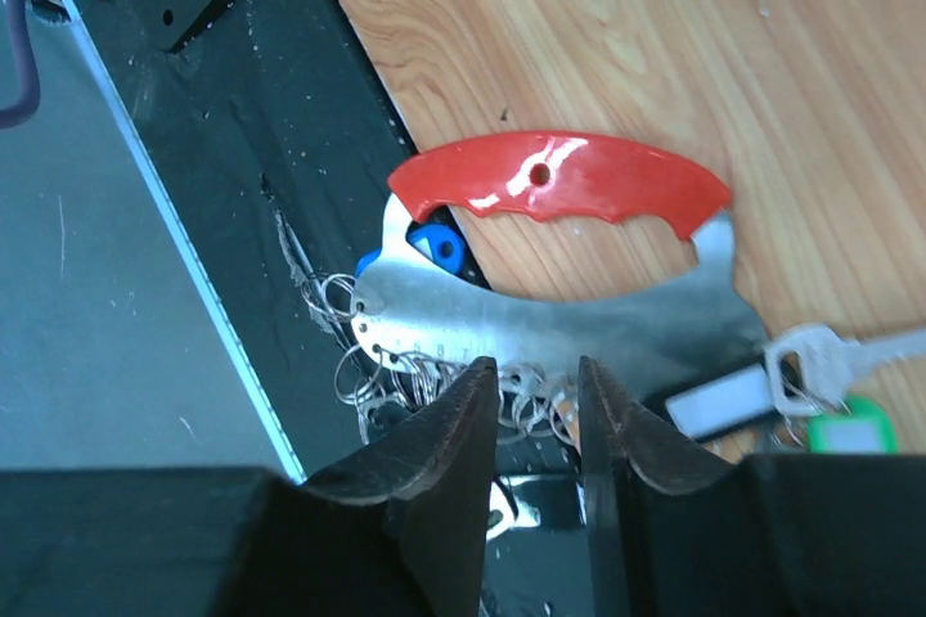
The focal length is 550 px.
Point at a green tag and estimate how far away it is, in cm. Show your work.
Pixel: (849, 424)
Endpoints: (808, 425), (891, 425)
Apparent size = 891 - 808 = 83 px
Physical size: about 2.2 cm
Depth = focal length * physical size / apparent size = 550 * 2.2 / 83 = 14.6 cm
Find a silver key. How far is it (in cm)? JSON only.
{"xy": [849, 354], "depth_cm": 14.8}
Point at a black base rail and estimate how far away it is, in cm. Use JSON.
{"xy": [257, 154], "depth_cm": 22.7}
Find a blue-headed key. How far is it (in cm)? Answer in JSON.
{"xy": [437, 244], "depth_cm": 20.1}
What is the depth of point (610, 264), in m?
0.181
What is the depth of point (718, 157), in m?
0.164
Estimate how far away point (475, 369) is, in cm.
13.3
